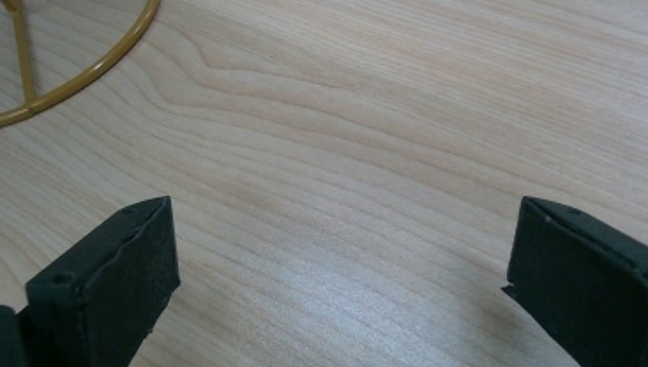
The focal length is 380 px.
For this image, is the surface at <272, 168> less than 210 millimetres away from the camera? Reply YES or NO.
YES
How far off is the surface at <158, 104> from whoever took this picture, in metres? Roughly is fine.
0.16 metres
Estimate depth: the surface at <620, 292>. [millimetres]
65 millimetres
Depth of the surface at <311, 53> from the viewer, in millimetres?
169 millimetres
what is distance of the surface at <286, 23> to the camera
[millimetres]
180 millimetres
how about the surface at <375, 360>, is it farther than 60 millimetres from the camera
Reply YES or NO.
YES
